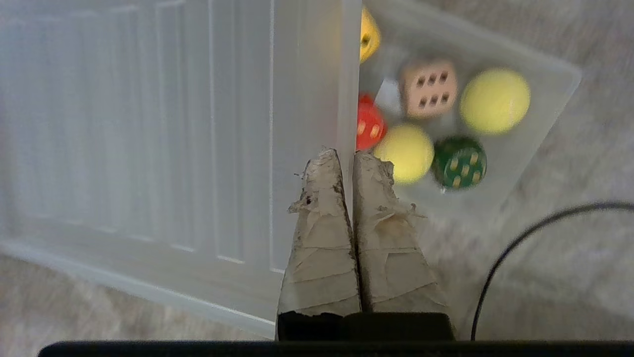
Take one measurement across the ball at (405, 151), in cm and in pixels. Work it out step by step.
Real size: about 6.4 cm
Endpoints: (388, 130), (424, 174)
Apparent size = sqrt((424 - 388)^2 + (174 - 130)^2) = 57 px
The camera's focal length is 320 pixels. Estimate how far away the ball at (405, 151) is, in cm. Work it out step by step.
Distance from the camera = focal length * real size / apparent size = 320 * 6.4 / 57 = 35.9 cm
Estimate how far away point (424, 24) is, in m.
0.340
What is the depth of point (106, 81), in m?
0.201
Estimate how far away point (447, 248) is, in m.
0.457
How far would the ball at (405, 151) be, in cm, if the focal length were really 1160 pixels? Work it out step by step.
Distance from the camera = focal length * real size / apparent size = 1160 * 6.4 / 57 = 130.2 cm
